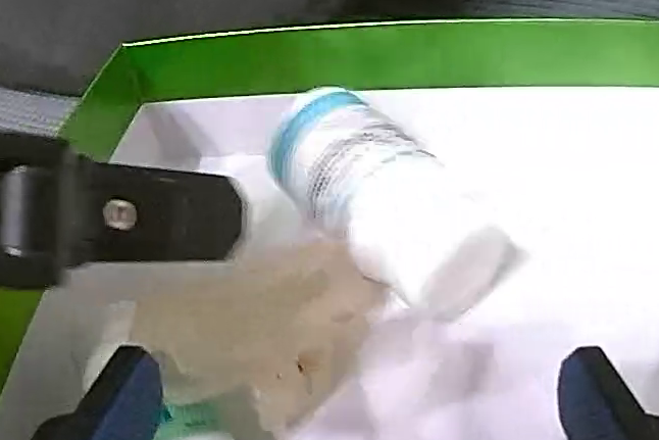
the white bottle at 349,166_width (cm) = 4.4
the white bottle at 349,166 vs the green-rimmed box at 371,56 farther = green-rimmed box
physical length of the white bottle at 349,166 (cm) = 10.5
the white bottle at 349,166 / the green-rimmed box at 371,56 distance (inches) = 2.5
